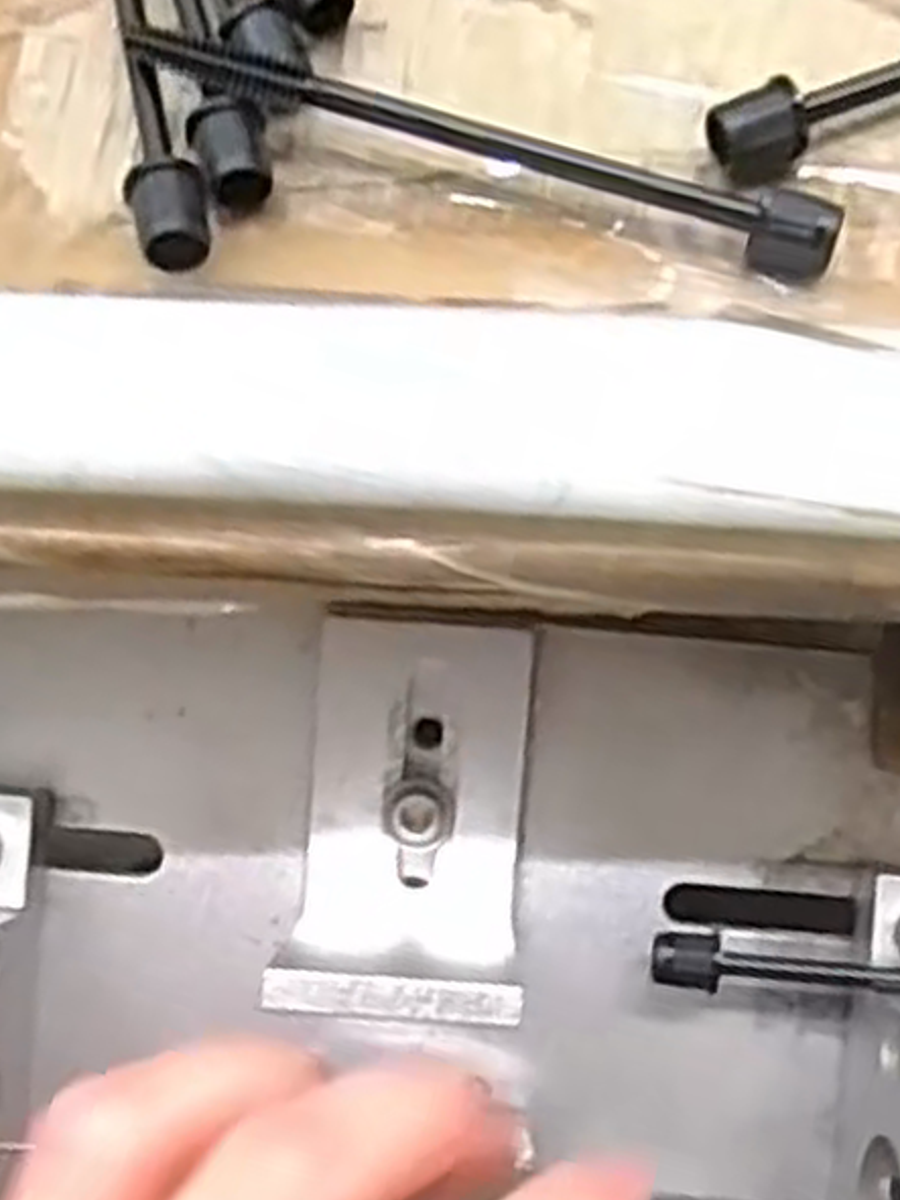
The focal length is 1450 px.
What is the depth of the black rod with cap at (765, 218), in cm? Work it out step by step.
Endpoints: (137, 30), (830, 259)
Physical size ≈ 10.1 cm
Size in the image = √((830 - 137)² + (259 - 30)²) = 730 px
Distance = focal length × physical size / size in the image = 1450 × 10.1 / 730 = 20.1 cm
